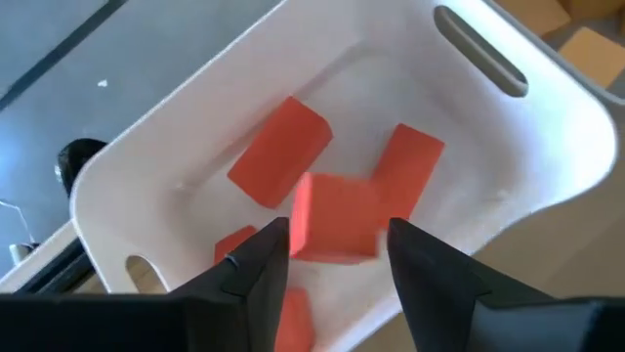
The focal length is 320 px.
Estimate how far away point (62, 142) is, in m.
1.272
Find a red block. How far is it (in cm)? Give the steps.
Location: (413, 151)
Edge pixels: (382, 214), (422, 133)
Apparent span = sqrt((422 - 382)**2 + (214 - 133)**2) = 90 px
Physical span ~ 5.2 cm
Distance from the camera = focal length * physical span / apparent span = 320 * 5.2 / 90 = 18.5 cm
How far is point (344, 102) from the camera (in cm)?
20.9
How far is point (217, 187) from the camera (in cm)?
21.2
